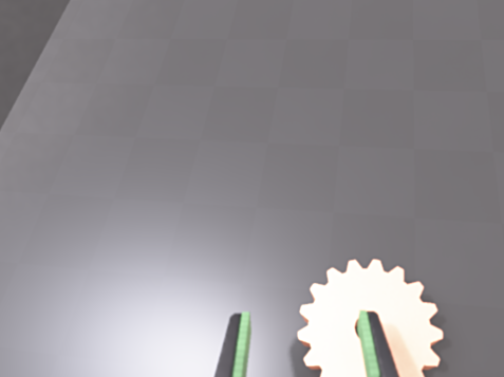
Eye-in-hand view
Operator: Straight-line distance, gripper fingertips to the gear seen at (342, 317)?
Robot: 2.1 centimetres
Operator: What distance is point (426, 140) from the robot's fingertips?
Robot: 10.2 centimetres
